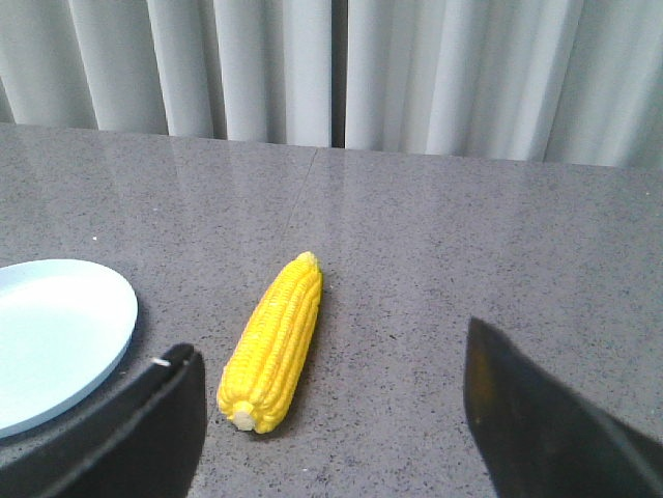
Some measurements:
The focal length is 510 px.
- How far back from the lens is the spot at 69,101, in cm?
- About 77.5 centimeters from the camera.
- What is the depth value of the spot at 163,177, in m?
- Its depth is about 0.645 meters.
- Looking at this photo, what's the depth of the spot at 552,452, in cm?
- Roughly 7.7 centimeters from the viewpoint.
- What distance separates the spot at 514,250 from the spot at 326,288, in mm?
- roughly 202 millimeters
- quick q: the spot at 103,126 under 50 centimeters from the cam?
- No.
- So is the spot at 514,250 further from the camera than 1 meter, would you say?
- No.
